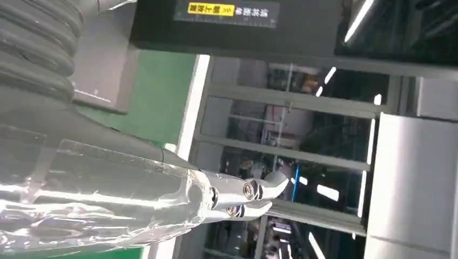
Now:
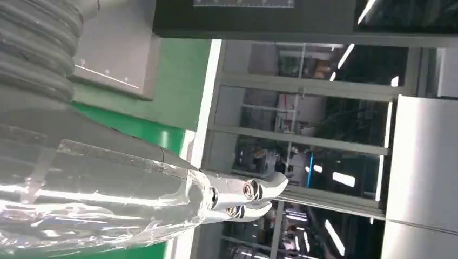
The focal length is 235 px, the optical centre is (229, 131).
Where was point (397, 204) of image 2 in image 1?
[379, 221]
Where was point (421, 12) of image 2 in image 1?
[401, 41]
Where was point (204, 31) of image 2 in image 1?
[186, 45]
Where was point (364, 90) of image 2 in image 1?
[349, 106]
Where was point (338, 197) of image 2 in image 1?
[321, 211]
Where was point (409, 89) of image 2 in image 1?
[390, 107]
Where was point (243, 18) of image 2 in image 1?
[225, 35]
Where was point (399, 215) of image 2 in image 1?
[380, 232]
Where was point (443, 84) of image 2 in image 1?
[422, 104]
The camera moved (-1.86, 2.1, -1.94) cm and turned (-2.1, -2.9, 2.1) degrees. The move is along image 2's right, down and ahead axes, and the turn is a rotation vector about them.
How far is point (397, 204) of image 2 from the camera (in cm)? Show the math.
In image 1: (379, 221)
Lens distortion: small
Corrected for the turn = (379, 221) rotated by (2.1, 2.9, -2.1) degrees = (397, 208)
Parallax in y = 208 - 204 = 4 px, too small to triangulate
Estimated depth ≈ 181.1 cm
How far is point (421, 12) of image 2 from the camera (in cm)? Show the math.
In image 1: (401, 41)
Lens distortion: small
Corrected for the turn = (401, 41) rotated by (2.1, 2.9, -2.1) degrees = (419, 20)
Parallax in y = 20 - 12 = 8 px, too small to triangulate
Estimated depth ≈ 34.1 cm
